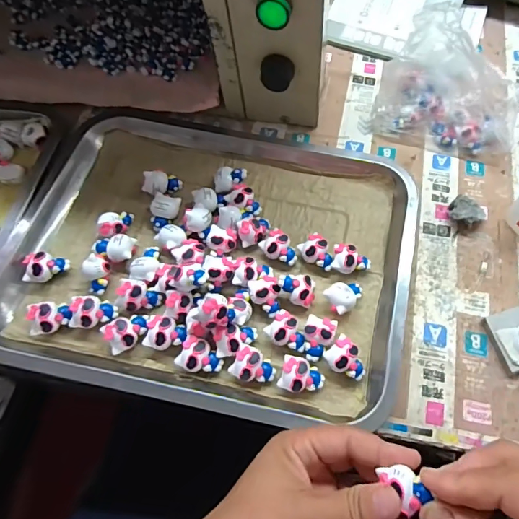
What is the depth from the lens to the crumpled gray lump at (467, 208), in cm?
42.4
